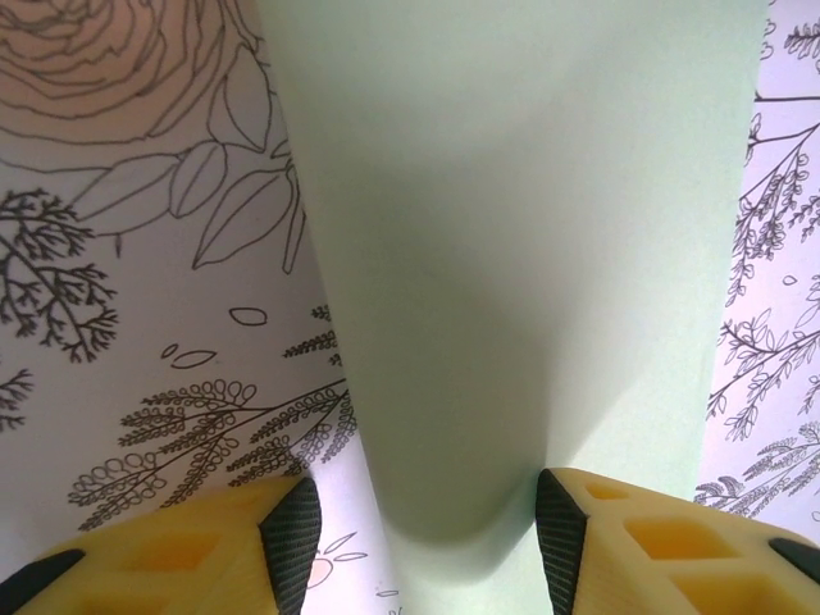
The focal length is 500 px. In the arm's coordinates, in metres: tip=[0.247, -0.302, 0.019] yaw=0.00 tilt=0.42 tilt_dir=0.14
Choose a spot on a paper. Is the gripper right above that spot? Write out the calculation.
Paper: at (538, 232)
Spot straight below the gripper: (412, 473)
Gap right in the picture ≈ 0.023 m
Gap up in the picture ≈ 0.046 m
Picture right, in the arm's axes = (cos(yaw), sin(yaw)) = (cos(0.00), sin(0.00)) = (1.000, 0.000)
Picture up, in the arm's axes = (-sin(yaw), cos(yaw)) = (0.000, 1.000)
Move = gap right * picture right + gap up * picture up = 0.023 * (1.000, 0.000) + 0.046 * (0.000, 1.000) = (0.023, 0.046) m
Target = tip + move = (0.247, -0.302) + (0.023, 0.046) = (0.270, -0.256) m
Length of the move = sqrt(0.023^2 + 0.046^2) = 0.051 m
Lined up (within 0.02 m)? 0.051 >= 0.02, so no
